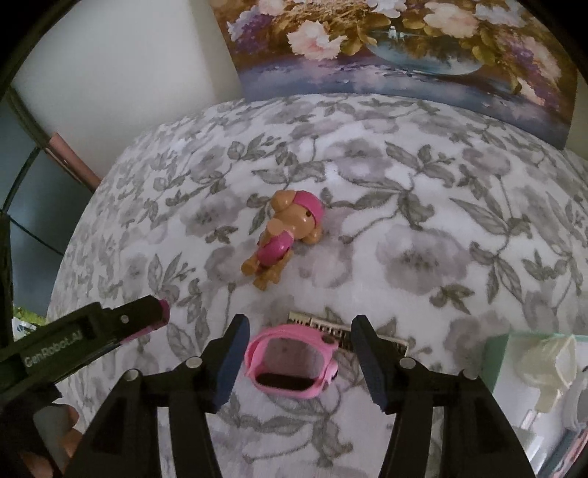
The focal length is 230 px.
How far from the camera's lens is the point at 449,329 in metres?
0.131

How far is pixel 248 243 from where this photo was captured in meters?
0.207

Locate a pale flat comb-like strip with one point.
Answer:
(347,331)

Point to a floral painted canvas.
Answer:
[404,55]

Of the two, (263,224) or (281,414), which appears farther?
(263,224)

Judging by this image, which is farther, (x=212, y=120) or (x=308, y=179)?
(x=212, y=120)

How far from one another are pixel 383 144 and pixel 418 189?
0.235ft

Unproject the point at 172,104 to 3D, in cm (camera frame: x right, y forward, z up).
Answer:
(-34.1, 43.7, 41.8)

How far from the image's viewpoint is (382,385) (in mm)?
69

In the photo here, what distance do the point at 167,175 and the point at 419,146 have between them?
1.216ft

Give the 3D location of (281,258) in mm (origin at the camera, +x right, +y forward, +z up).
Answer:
(-12, 163, 0)

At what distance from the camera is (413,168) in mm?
191

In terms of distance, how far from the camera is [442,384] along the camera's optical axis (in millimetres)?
62

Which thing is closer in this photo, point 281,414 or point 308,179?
point 281,414

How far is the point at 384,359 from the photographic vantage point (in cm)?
7.9

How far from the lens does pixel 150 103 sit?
0.433 meters

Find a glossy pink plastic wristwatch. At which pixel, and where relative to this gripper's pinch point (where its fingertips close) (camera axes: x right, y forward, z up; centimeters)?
[292, 366], offset (-0.5, 2.4, -4.2)

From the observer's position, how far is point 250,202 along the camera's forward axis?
0.225 metres

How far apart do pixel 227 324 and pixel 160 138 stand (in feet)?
1.654

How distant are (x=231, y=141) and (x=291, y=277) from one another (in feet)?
0.796
